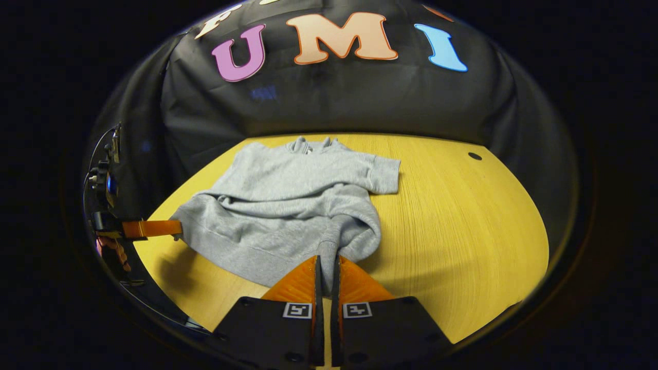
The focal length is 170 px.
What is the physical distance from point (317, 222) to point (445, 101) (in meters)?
0.653

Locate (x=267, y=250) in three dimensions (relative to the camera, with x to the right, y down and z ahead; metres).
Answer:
(-0.091, 0.101, 0.213)

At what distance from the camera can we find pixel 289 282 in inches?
3.72

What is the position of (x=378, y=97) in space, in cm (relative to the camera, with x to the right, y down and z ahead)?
(17.3, -37.1, 48.8)

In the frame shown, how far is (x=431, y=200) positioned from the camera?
283 mm

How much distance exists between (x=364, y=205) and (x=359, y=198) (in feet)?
0.071

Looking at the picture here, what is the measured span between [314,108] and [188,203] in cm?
55.0

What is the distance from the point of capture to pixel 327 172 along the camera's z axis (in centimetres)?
33.9

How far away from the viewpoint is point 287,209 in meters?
0.265

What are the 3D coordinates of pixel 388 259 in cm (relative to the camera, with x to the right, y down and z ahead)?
(8.3, 11.1, 20.2)

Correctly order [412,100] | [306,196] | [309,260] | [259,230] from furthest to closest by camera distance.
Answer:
[412,100], [306,196], [259,230], [309,260]

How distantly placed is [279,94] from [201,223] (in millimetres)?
577

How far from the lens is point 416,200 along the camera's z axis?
0.289 metres

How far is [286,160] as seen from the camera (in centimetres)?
40.2

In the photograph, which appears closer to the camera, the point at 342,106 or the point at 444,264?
the point at 444,264

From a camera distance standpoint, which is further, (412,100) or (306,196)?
(412,100)

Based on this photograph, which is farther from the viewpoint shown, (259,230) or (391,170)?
(391,170)

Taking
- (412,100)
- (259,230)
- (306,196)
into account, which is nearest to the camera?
(259,230)

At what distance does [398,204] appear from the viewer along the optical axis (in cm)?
28.6

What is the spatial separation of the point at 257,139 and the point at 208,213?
542mm

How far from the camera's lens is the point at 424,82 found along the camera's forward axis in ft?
1.317

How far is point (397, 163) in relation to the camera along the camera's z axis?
0.336 m

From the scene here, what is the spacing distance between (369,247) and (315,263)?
7.7cm
